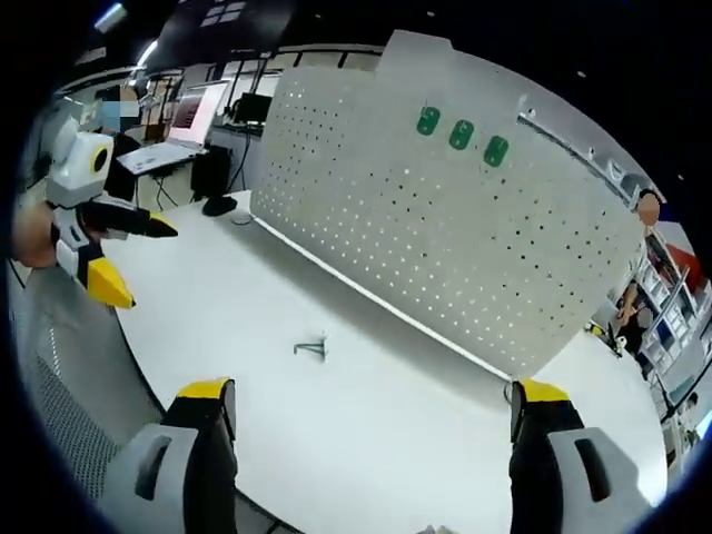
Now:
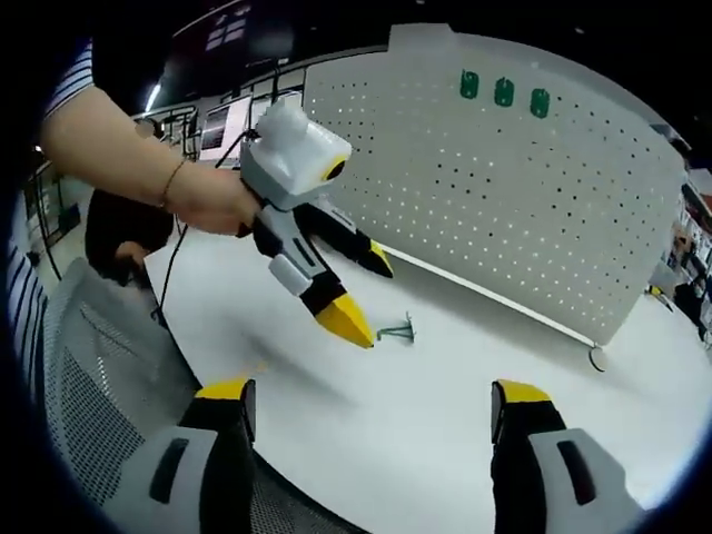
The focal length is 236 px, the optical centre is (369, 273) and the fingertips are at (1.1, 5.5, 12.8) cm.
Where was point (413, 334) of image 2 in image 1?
[325, 351]
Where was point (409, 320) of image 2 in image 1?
[324, 338]
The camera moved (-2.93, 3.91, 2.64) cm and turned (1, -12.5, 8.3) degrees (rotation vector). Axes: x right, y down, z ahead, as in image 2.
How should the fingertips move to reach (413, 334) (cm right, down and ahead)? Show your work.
In image 1: (325, 351)
Lens distortion: too large to triangulate
Depth ≈ 27.0 cm
Right of the camera ≈ 5.1 cm
Down from the camera ≈ 7.3 cm
Offset = (right, down, depth) - fingertips = (5.1, 7.3, 27.0) - (1.1, 5.5, 12.8) = (4.0, 1.8, 14.2) cm
Between the fingers? no
